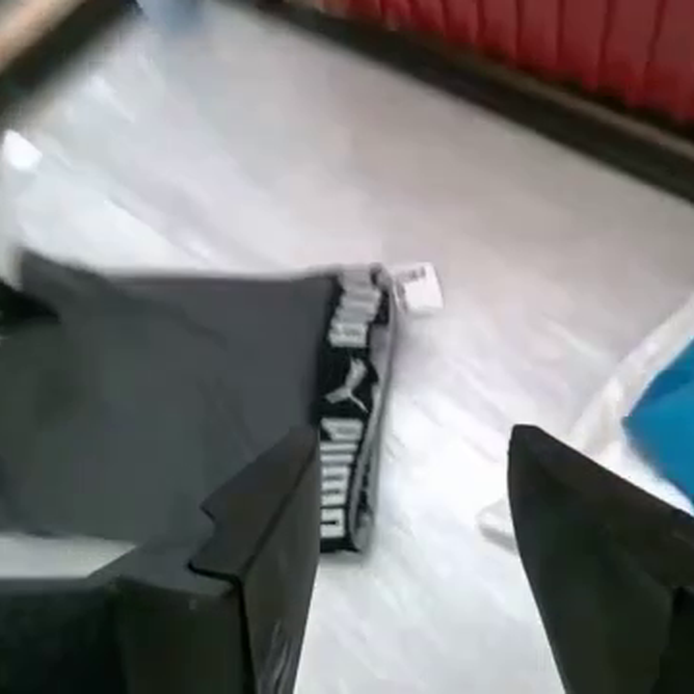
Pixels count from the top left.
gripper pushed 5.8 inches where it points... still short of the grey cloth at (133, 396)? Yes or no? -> yes
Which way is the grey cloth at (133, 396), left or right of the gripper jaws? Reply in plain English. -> For the grey cloth at (133, 396), it's left.
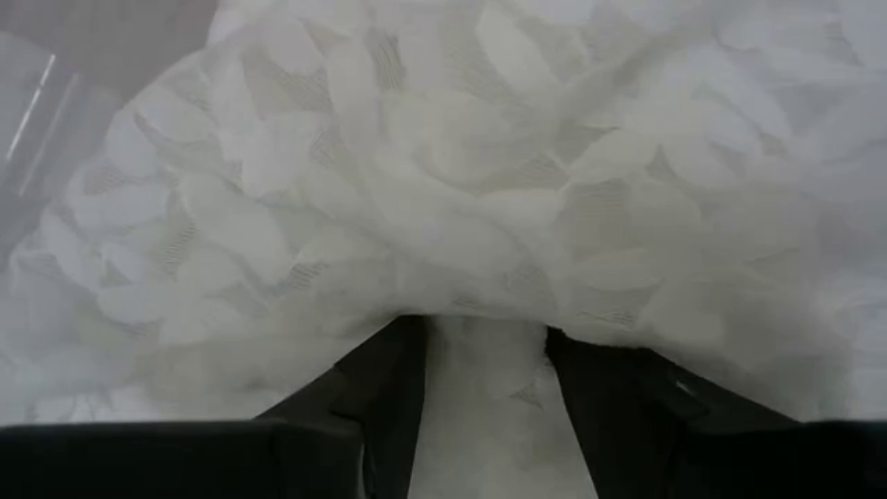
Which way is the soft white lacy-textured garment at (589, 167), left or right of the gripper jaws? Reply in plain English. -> For the soft white lacy-textured garment, it's right.
